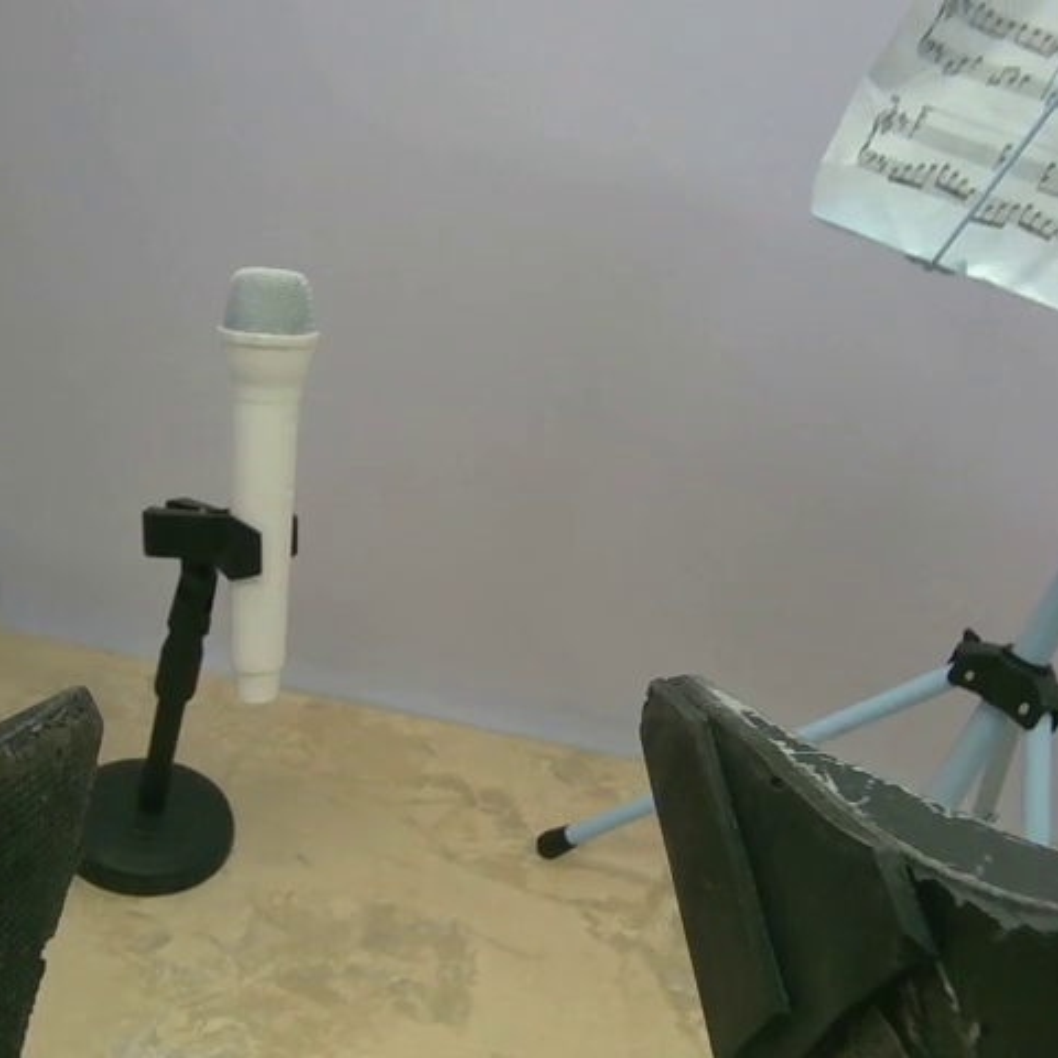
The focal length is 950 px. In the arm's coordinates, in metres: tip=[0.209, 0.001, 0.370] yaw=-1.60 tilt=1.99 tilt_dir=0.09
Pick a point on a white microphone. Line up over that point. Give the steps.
White microphone: pixel (267, 488)
Where the gripper would land: below the image
Error right in the image ~ -0.050 m
Error up in the image ~ 0.334 m
Image right, in the arm's axes = (cos(yaw), sin(yaw)) = (cos(-1.60), sin(-1.60)) = (-0.029, -1.000)
Image up, in the arm's axes = (-sin(yaw), cos(yaw)) = (1.000, -0.029)
Move = error right * image right + error up * image up = -0.050 * (-0.029, -1.000) + 0.334 * (1.000, -0.029) = (0.335, 0.040) m
Goal = tip + move = (0.209, 0.001) + (0.335, 0.040) = (0.544, 0.041) m
Length of the move = sqrt(0.335**2 + 0.040**2) = 0.337 m
Lined up before moving (within 0.02 m)? 0.337 >= 0.02, so no
